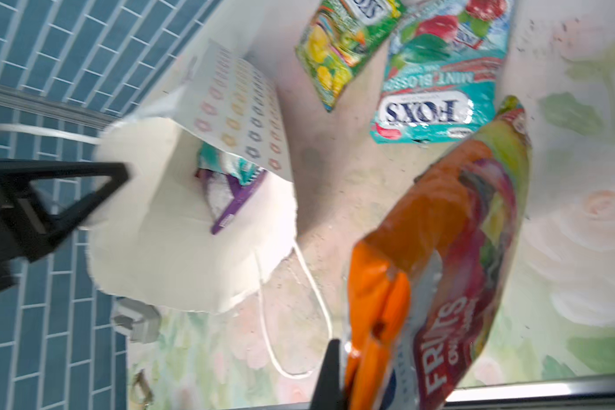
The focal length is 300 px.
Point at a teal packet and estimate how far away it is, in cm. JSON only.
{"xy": [447, 51], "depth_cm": 29.0}
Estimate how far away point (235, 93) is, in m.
0.316
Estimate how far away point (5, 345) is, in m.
0.585
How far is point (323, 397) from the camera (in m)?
0.070
